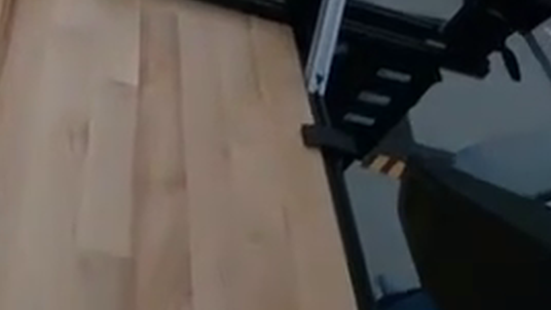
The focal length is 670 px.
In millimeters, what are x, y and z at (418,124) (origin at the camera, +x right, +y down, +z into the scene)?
(479, -115, 2441)

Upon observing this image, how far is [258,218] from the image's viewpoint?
61.2 centimetres

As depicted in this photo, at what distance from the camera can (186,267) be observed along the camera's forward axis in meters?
0.542

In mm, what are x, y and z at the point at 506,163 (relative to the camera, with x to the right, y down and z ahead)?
(786, 17, 2523)

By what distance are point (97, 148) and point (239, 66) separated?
8.69 inches

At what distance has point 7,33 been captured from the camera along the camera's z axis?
602mm

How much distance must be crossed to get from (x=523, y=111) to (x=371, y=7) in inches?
82.42

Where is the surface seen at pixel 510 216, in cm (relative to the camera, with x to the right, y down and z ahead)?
(2.9, 0.7, 9.2)

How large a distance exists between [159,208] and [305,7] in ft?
1.175

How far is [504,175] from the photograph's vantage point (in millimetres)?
2474

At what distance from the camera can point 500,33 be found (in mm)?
892

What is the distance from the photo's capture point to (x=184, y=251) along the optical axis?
55.1 cm

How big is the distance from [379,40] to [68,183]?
0.475 metres

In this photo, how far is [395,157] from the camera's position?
7.301ft

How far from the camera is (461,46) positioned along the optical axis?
0.915m

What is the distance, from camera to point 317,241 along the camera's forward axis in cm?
62.9
